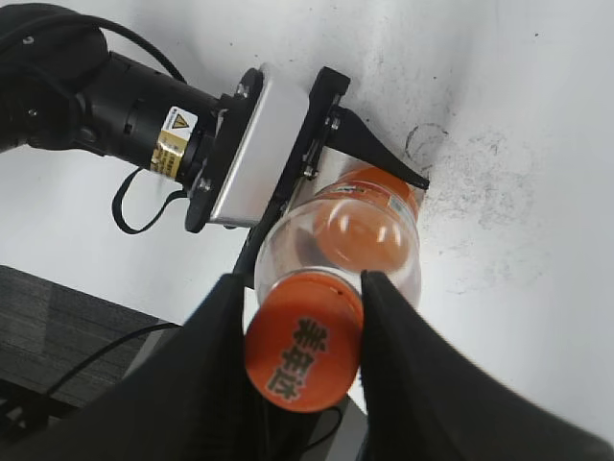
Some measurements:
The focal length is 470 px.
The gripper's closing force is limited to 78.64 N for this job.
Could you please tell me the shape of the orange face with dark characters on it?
It is round, like a disc.
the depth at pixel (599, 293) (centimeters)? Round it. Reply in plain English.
The distance between the camera and pixel (599, 293) comes out to 32 centimetres.
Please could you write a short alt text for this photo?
A robot's wrist camera looks down on a clear and orange object beside black and silver hardware, over a pale surface.
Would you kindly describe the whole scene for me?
Black and silver mechanical parts with a cable and a yellow warning label reach in from the upper left. Next to them is a see-through object with orange parts, and dark, blurry shapes fill the bottom edge. Most of the background is a pale surface with some dark scuffs, and a dark grey area with a grain pattern shows at the lower left.
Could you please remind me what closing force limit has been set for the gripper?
The closing force limit is 78.64 N.
